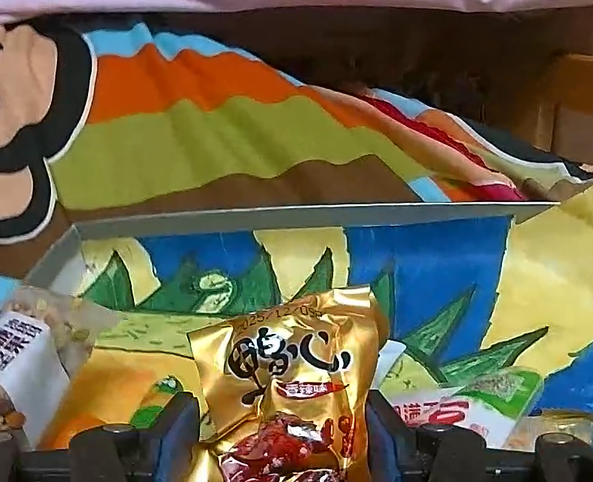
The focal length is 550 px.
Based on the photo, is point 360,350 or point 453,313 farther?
point 453,313

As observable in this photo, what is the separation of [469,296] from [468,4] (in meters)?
0.32

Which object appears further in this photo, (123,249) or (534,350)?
(123,249)

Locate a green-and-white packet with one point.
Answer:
(465, 406)

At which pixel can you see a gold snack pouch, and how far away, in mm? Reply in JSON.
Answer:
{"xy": [291, 413], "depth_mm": 139}

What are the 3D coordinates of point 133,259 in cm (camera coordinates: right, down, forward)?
(-10.4, 1.1, 34.6)

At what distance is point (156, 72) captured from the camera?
44.1 cm

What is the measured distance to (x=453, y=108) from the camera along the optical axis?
26.43 inches

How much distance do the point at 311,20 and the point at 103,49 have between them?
0.23 metres

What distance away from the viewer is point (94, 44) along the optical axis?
1.549 ft

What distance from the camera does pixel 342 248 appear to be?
0.33m

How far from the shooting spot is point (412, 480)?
9.2 cm

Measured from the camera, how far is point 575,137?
511 mm

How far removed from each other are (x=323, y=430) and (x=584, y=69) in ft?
1.58

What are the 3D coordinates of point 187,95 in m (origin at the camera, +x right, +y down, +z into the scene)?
(-0.085, -0.115, 0.423)

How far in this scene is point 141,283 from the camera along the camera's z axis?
0.34 metres

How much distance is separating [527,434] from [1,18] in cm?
56.1

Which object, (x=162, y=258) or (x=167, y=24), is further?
(x=167, y=24)

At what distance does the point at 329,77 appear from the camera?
0.59 m
